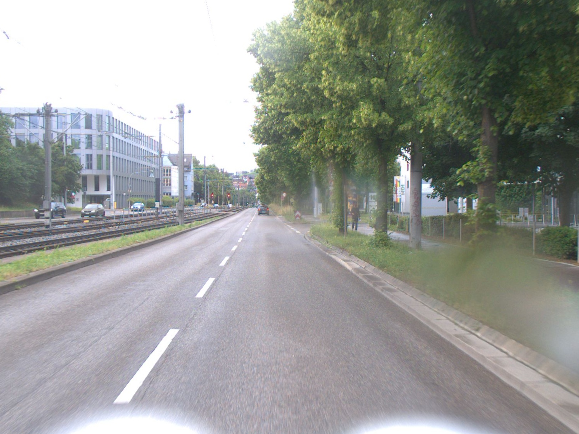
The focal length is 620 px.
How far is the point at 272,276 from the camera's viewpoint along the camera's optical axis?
14.4 metres

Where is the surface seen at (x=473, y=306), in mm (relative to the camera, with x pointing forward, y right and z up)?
(8595, 2521, -1171)

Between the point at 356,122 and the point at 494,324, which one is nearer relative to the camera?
the point at 494,324

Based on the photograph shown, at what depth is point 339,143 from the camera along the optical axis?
2701 centimetres

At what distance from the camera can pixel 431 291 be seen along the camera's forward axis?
9.85 meters

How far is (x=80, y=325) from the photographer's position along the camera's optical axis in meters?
8.10

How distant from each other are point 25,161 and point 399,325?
2774 inches

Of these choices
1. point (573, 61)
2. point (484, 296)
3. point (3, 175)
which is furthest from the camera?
point (3, 175)

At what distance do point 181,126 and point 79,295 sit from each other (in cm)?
3076

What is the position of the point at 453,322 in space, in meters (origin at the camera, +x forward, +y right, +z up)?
(8.06, 2.12, -1.30)

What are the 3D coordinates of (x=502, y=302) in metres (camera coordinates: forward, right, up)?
(8.42, 2.86, -1.10)

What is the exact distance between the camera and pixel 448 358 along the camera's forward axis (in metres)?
6.60

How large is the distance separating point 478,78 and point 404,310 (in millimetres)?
3939

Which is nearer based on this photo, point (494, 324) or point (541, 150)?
point (494, 324)

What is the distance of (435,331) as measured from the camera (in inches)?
317

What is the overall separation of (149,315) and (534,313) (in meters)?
5.11

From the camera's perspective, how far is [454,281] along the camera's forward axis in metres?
10.9

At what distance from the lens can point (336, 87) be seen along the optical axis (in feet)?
59.0

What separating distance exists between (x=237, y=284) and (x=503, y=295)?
5910 mm

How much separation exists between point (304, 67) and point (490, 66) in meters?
10.8

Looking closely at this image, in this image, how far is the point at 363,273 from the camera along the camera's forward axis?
1444 cm

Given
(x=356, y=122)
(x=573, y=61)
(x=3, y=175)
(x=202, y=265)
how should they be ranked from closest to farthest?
(x=573, y=61), (x=202, y=265), (x=356, y=122), (x=3, y=175)

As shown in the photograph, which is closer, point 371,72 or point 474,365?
point 474,365
